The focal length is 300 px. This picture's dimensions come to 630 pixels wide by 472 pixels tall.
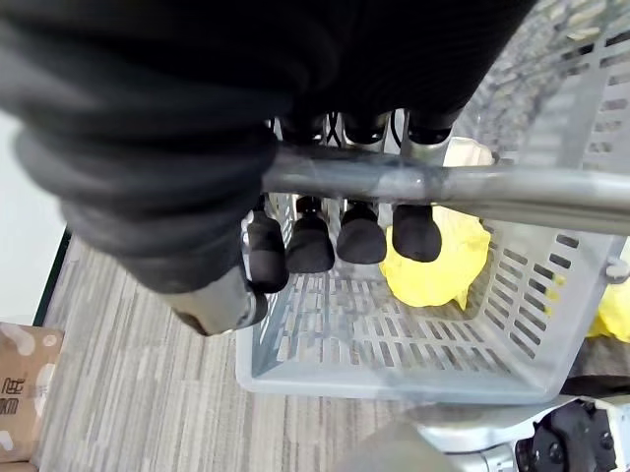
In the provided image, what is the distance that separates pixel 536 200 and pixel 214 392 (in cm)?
88.6

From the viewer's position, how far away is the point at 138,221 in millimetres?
54

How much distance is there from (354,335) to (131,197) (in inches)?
10.81

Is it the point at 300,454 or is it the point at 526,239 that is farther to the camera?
the point at 300,454

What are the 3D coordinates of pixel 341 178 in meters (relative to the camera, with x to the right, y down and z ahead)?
(0.011, -0.023, 0.099)

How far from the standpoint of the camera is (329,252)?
131 millimetres

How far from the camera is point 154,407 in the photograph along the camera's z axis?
85.5 centimetres

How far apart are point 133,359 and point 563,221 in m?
1.101

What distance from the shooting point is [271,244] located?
0.127 meters

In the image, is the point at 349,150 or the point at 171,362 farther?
the point at 171,362

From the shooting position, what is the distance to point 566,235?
23.1 centimetres

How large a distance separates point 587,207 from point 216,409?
89.4cm

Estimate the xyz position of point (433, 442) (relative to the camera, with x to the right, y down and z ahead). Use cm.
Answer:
(9.1, 14.2, 21.5)

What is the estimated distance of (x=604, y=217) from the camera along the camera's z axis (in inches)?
3.61

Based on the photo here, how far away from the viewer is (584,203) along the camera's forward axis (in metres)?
0.089

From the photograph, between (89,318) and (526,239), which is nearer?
(526,239)

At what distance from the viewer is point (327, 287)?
36.5 cm
